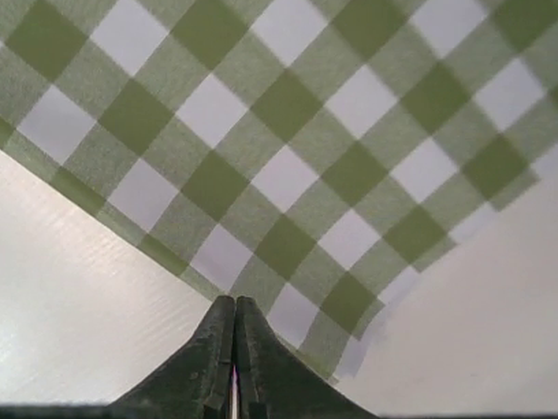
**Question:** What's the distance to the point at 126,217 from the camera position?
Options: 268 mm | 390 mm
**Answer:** 268 mm

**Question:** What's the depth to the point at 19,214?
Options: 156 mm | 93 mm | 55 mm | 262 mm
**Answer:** 262 mm

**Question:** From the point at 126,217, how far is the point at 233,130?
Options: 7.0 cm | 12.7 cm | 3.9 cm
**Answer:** 7.0 cm

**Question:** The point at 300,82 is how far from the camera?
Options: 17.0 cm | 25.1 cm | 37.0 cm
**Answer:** 25.1 cm

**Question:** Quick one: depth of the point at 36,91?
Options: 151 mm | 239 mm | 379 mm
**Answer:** 239 mm

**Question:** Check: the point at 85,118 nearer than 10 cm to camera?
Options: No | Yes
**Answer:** No

